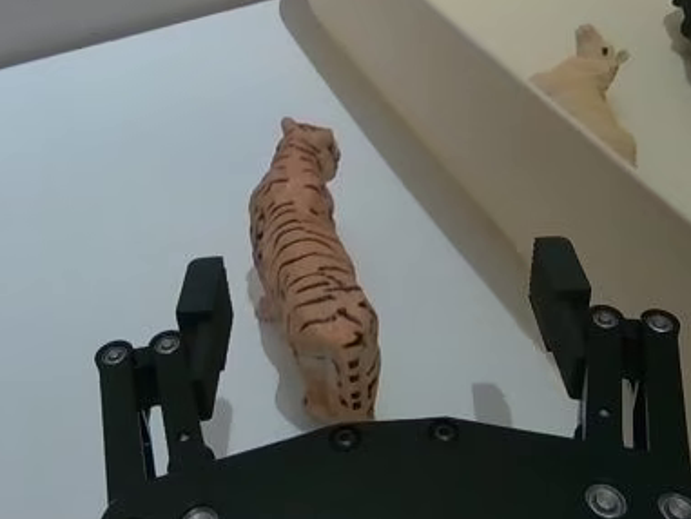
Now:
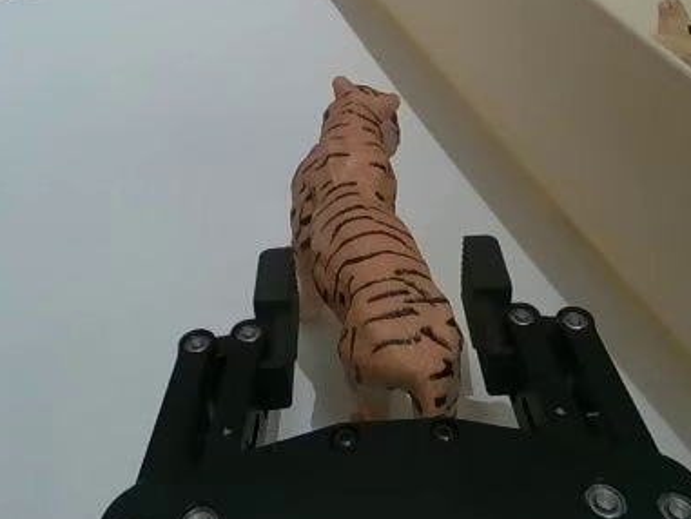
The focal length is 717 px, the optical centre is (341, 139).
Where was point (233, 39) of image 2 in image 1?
[210, 86]
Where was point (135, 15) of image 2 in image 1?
[127, 72]
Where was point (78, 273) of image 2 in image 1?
[82, 288]
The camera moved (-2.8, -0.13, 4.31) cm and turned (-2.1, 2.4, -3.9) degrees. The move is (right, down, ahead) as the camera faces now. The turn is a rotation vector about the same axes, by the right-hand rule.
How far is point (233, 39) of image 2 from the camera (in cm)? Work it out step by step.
In image 1: (210, 86)
Lens distortion: small
With the camera's turn undone = (210, 86) rotated by (2.1, -2.4, 3.9) degrees = (183, 49)
Parallax in x = 183 − 233 = -50 px
Pixels from centre = 183 − 341 = -158 px
Depth = (focal length × move right − pixels from centre × move ahead) ÷ parallax = (717 × (-2.8) − (-158) × 4.31) ÷ (-50) = (-2007.6 − (-680.98)) ÷ (-50) = -1326.62 ÷ (-50) = 26.5 cm
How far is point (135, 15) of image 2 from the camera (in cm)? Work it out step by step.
In image 1: (127, 72)
Lens distortion: small
With the camera's turn undone = (127, 72) rotated by (2.1, -2.4, 3.9) degrees = (99, 29)
Parallax in x = 99 − 135 = -36 px
Pixels from centre = 99 − 341 = -242 px
Depth = (focal length × move right − pixels from centre × move ahead) ÷ parallax = (717 × (-2.8) − (-242) × 4.31) ÷ (-36) = (-2007.6 − (-1043.02)) ÷ (-36) = -964.58 ÷ (-36) = 26.8 cm
